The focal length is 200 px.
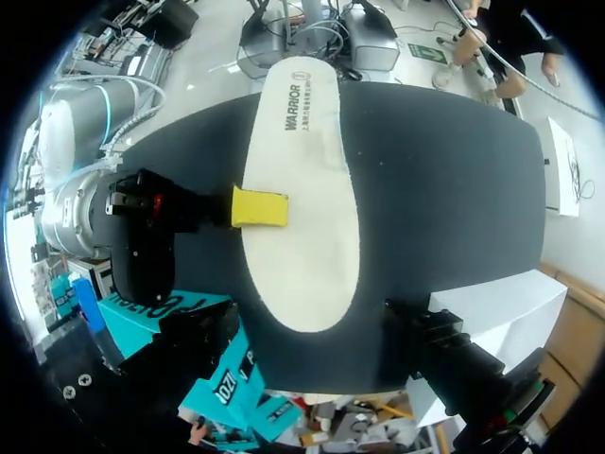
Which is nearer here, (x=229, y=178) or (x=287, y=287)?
(x=287, y=287)

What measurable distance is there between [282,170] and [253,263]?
0.228 feet

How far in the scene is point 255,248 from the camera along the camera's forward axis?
0.454 feet

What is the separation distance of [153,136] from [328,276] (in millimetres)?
497

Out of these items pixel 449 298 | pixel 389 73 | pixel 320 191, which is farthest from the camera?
pixel 389 73

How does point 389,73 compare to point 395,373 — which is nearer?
point 395,373

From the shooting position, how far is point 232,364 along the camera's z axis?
295 millimetres

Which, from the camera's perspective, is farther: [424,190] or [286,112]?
[424,190]

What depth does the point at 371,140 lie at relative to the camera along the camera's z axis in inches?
10.92

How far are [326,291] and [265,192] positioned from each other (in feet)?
0.27

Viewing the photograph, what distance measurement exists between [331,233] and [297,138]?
75 millimetres

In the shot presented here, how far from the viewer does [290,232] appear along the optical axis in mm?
139

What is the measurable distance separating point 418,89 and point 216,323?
41.4cm

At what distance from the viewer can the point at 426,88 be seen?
0.793 feet

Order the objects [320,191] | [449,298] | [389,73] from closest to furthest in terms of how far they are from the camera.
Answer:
[320,191] < [449,298] < [389,73]

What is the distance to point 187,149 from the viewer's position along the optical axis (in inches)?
12.65

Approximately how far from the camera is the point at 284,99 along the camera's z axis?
0.14 m

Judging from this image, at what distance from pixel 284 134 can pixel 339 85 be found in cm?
22.6

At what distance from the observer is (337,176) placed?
13.7cm

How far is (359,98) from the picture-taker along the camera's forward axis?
0.27 metres

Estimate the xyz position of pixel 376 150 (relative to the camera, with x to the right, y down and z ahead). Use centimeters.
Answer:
(10.8, -12.6, 27.9)

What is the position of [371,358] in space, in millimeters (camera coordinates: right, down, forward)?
(138, 270, 349)

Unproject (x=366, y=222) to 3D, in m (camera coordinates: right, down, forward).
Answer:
(0.092, -0.015, 0.301)
